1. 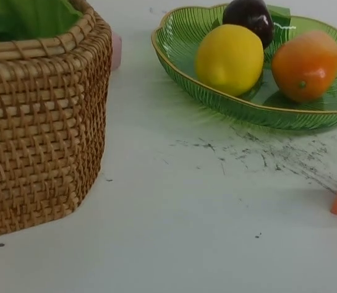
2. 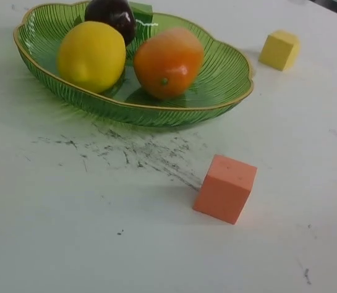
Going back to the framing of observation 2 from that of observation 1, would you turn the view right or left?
right

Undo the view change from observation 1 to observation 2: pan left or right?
left

